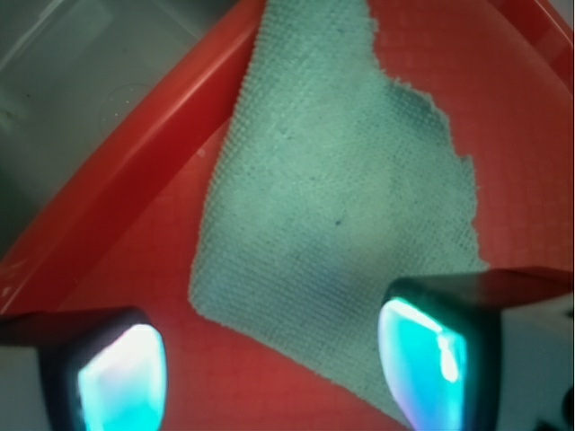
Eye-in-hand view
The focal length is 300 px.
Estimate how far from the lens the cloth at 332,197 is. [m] 0.087 m
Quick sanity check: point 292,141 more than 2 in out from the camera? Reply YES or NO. YES
